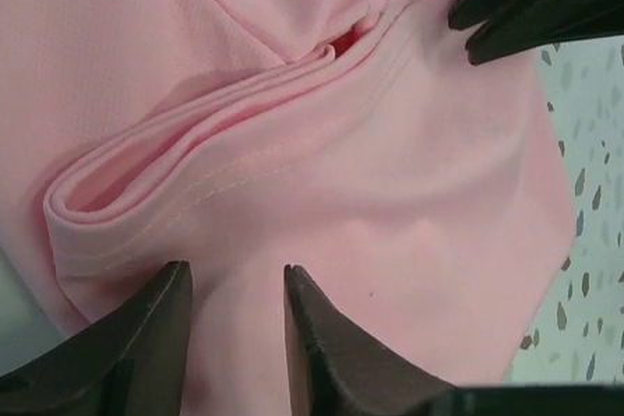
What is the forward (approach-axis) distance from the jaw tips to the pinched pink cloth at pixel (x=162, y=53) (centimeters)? About 4.5 cm.
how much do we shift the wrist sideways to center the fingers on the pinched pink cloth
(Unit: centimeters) Left by 2.0 cm.
